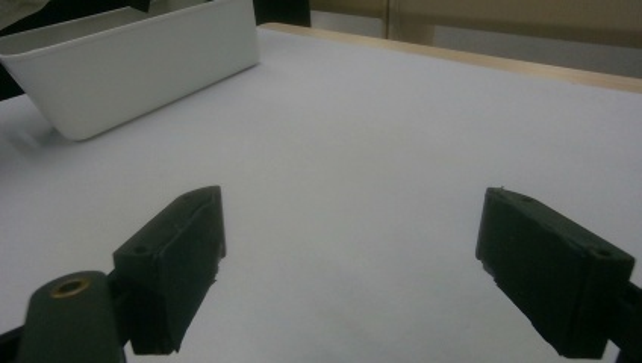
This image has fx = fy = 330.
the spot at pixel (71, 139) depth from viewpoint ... 34 cm
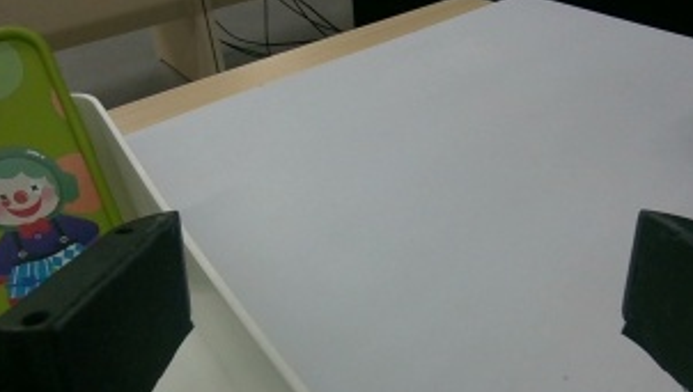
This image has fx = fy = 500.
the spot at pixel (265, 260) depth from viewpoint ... 30 cm
